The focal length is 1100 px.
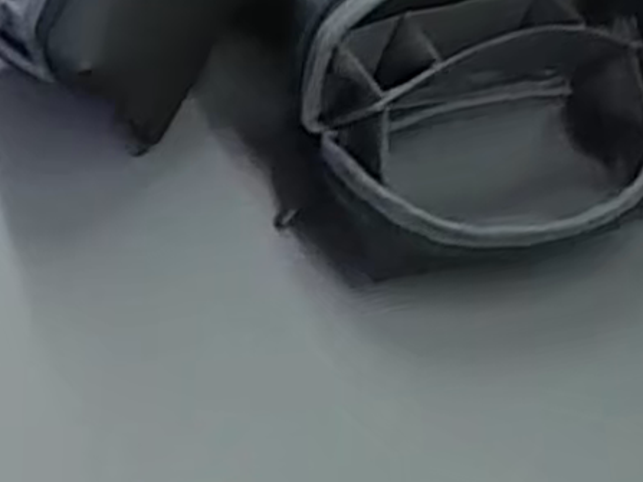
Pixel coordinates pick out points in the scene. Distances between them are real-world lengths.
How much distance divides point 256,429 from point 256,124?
0.165 m

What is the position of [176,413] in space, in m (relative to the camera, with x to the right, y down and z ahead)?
(-0.074, 0.088, 0.559)

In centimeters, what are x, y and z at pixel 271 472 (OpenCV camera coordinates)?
(-2.6, 11.8, 56.4)

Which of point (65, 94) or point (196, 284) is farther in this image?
point (65, 94)

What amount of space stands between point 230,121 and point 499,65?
14.6 centimetres

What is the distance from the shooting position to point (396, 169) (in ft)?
1.752

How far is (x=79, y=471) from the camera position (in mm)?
556

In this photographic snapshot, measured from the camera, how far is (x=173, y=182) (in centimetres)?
55.3

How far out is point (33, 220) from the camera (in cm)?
54.1

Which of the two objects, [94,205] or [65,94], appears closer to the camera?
[94,205]

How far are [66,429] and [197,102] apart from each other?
18.6 centimetres

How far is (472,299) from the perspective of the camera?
0.539 meters

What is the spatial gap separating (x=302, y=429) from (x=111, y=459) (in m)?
0.099

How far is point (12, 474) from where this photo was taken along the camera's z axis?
549 millimetres

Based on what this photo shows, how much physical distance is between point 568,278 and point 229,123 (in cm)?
19.8

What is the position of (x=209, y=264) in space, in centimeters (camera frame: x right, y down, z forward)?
(-5.6, 1.2, 54.9)

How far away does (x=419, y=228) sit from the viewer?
479 mm

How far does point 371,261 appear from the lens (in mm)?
505

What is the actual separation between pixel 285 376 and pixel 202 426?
0.050 m

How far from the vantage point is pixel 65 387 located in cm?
54.9
